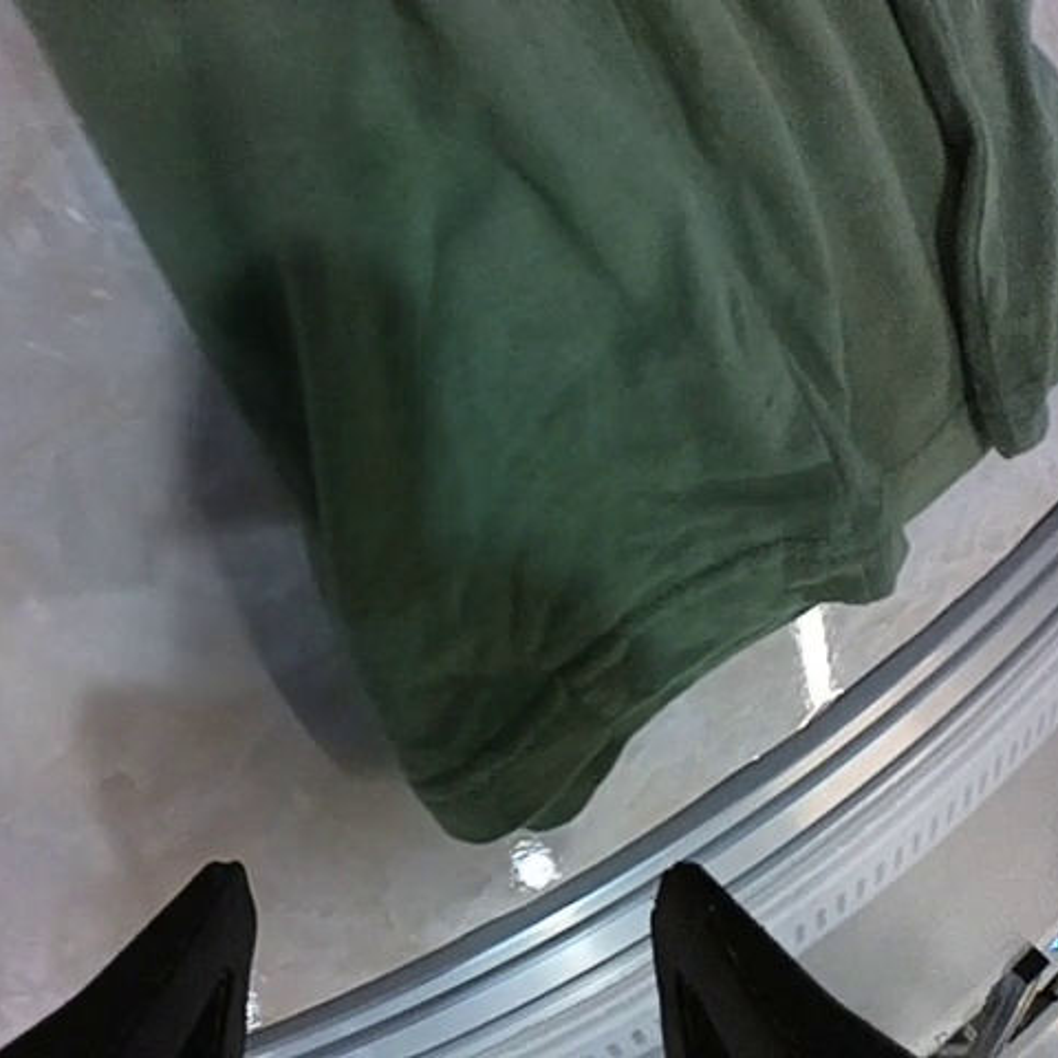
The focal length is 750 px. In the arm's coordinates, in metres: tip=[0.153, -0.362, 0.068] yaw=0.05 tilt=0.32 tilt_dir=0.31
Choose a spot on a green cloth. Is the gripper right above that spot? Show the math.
Green cloth: at (611, 309)
Where the gripper would land: (364, 694)
Gap right in the picture ≈ 0.052 m
Gap up in the picture ≈ 0.072 m
Picture right, in the arm's axes = (cos(yaw), sin(yaw)) = (cos(0.05), sin(0.05)) = (0.999, 0.050)
Picture up, in the arm's axes = (-sin(yaw), cos(yaw)) = (-0.050, 0.999)
Move = gap right × picture right + gap up × picture up = 0.052 × (0.999, 0.050) + 0.072 × (-0.050, 0.999) = (0.048, 0.075) m
New position = tip + move = (0.153, -0.362) + (0.048, 0.075) = (0.201, -0.287) m
Distance to move = √(0.048² + 0.075²) = 0.089 m
Lined up (within 0.02 m)? 0.089 ≥ 0.02, so no
